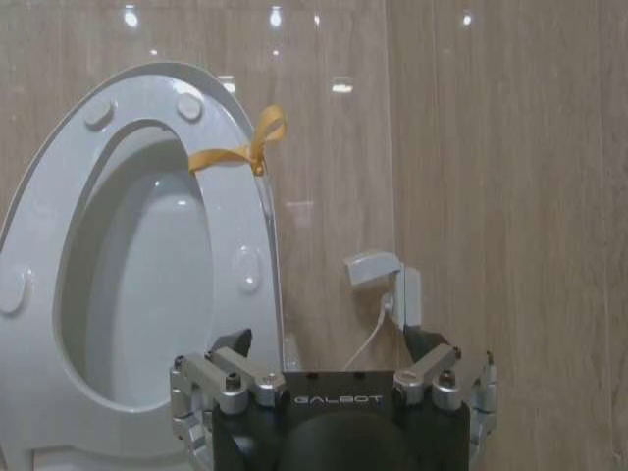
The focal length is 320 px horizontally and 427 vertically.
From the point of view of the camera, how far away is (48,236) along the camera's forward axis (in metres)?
0.416

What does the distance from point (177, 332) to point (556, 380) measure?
0.494 m

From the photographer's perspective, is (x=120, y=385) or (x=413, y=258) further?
(x=413, y=258)

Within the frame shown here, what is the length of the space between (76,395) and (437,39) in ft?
2.281

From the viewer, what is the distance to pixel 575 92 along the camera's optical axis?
30.9cm

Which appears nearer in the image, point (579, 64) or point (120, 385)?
point (579, 64)

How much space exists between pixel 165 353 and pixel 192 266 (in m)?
0.104

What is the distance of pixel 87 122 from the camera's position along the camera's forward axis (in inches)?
17.80

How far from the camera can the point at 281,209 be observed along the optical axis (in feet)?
2.495

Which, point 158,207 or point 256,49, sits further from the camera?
point 256,49

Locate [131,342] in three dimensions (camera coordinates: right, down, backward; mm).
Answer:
(-274, 115, -466)

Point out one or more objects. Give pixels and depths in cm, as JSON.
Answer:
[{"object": "tied yellow strap", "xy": [235, 151], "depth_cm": 45.3}, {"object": "upright seat", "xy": [246, 236], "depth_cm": 41.3}]

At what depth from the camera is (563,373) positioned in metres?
0.339

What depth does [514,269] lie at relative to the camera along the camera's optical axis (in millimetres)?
409

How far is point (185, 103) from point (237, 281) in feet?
0.746

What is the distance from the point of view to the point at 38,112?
73.6cm

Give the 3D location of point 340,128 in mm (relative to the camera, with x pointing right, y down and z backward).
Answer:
(57, -205, -783)

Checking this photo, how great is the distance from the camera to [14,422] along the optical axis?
14.89 inches
